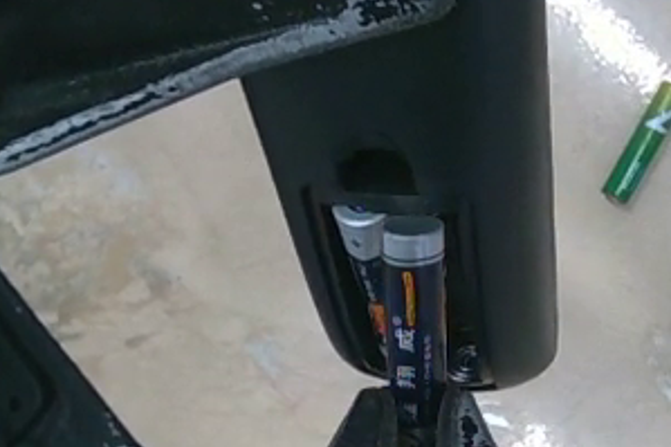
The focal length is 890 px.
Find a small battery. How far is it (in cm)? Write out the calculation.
Position in the image: (414, 245)
Endpoints: (415, 216), (415, 430)
Apparent size = 430 − 216 = 214 px
Physical size ≈ 3.3 cm
Depth = focal length × physical size ÷ apparent size = 890 × 3.3 ÷ 214 = 13.7 cm
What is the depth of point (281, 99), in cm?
12.8
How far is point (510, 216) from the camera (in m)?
0.137
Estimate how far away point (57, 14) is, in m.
0.113
